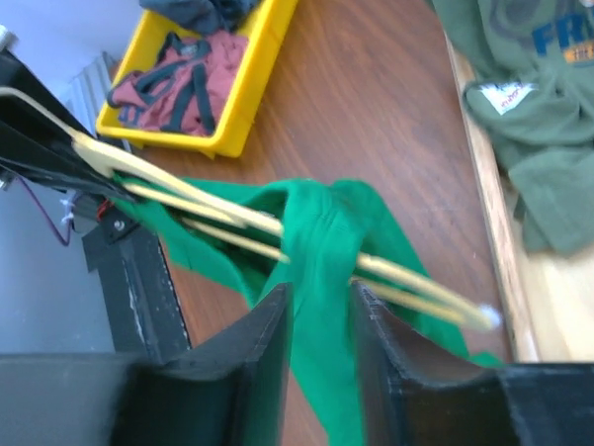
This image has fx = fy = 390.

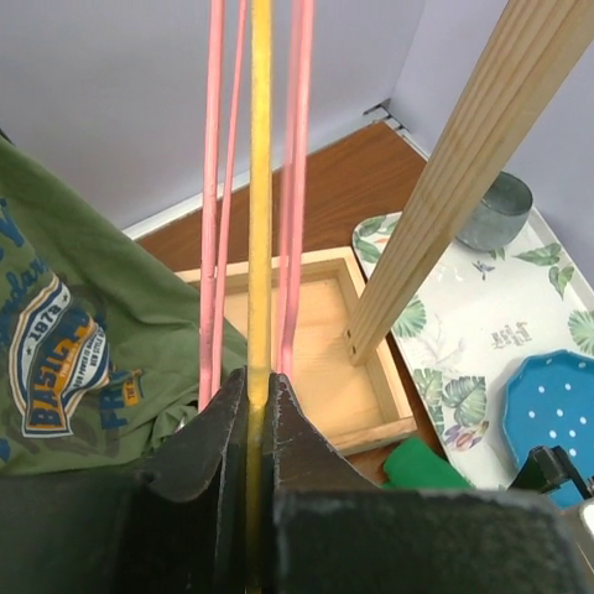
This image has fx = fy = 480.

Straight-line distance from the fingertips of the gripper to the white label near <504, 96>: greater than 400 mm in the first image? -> no
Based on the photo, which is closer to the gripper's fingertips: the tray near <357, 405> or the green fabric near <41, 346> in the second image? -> the green fabric
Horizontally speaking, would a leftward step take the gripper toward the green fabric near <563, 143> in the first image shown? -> no
